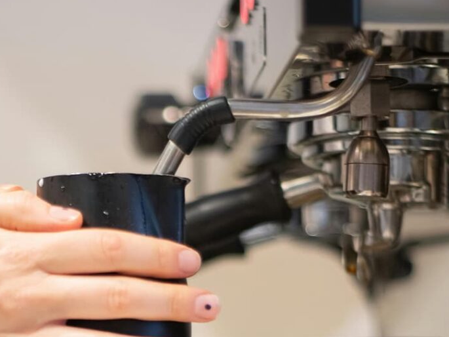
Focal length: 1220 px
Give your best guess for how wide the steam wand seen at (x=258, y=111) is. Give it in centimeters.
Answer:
1.2 cm wide.
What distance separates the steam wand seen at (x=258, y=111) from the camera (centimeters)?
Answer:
It's 72.6 cm away.
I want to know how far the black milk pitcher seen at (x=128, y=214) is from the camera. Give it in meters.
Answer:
Roughly 0.652 m from the viewpoint.
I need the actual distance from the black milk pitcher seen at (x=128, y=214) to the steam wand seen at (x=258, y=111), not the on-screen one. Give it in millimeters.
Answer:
About 120 mm.
